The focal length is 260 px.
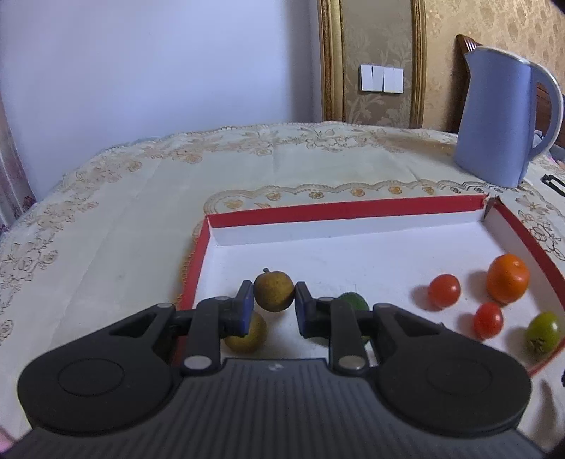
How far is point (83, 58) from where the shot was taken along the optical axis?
1.912ft

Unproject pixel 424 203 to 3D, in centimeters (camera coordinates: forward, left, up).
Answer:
(23.6, -15.1, 1.9)

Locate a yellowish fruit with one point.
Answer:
[250,338]

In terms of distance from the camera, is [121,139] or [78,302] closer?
[78,302]

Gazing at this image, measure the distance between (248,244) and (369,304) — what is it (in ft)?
0.40

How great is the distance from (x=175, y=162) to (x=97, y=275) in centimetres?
26.5

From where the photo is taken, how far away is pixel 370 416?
1.62 inches

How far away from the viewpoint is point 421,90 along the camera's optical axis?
0.77 metres

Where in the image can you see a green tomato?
[543, 332]

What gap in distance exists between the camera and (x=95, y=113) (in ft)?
2.32

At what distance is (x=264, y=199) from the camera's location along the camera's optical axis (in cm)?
31.7

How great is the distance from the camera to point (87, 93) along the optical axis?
65.8cm

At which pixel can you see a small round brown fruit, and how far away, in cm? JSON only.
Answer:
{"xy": [274, 290], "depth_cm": 13.9}

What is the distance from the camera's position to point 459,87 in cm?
81.6

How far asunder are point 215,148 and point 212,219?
0.922ft

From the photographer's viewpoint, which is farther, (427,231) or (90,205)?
(90,205)

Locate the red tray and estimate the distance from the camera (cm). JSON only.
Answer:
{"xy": [344, 208], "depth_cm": 23.5}

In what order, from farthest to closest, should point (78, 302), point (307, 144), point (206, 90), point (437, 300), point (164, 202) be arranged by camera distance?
point (206, 90) > point (307, 144) > point (164, 202) > point (78, 302) > point (437, 300)

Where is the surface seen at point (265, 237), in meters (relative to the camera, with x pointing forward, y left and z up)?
(0.242, 0.009, -0.013)

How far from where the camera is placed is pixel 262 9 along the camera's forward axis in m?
0.64

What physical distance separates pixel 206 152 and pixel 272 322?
36.9 cm
